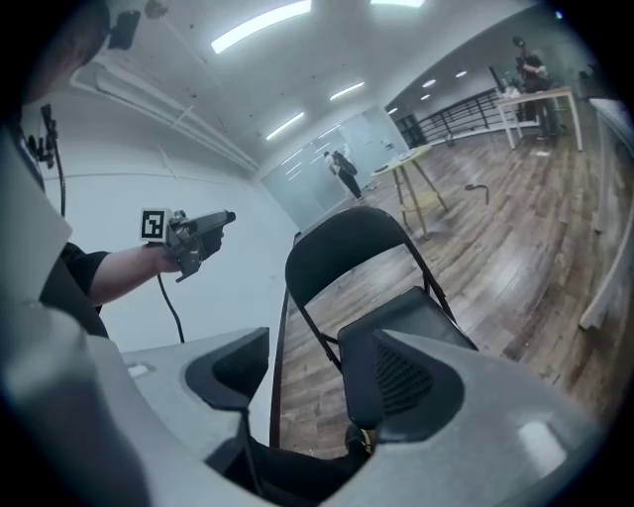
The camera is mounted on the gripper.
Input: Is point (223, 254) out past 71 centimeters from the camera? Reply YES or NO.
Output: YES
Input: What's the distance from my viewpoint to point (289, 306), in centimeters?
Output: About 180.3 centimeters
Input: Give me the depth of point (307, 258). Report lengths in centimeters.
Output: About 50.5 centimeters
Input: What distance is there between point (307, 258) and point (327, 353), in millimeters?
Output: About 342 millimeters
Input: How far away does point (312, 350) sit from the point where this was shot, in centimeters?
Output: About 105.6 centimeters
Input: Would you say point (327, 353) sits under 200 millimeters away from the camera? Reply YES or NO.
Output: NO
